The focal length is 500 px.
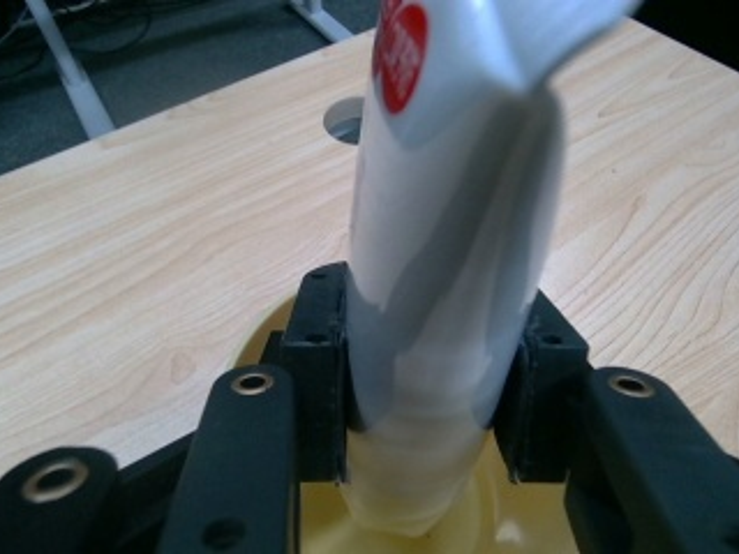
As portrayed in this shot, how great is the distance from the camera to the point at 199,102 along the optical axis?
13.17 inches

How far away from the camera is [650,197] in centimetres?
28.9

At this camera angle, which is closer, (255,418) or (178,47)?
(255,418)

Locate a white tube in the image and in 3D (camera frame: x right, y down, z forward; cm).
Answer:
(451, 231), at (1.0, -0.5, 5.9)

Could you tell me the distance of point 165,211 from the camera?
27.8cm

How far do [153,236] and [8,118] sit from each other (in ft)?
4.58

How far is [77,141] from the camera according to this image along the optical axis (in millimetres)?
1257

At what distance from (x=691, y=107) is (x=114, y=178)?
0.37 meters

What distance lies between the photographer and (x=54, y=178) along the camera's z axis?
0.957 ft

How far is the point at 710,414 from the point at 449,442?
18.8cm

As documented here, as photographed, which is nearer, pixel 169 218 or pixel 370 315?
pixel 370 315

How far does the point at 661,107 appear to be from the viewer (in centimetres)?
33.6

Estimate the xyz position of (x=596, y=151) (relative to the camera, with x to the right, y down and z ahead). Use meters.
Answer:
(0.140, -0.078, 0.311)

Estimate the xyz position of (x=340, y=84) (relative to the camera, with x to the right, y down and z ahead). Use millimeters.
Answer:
(-20, -134, 347)

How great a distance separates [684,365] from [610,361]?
33mm

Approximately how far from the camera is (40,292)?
9.71 inches

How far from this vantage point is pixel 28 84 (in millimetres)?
1392

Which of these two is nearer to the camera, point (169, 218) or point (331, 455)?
point (331, 455)
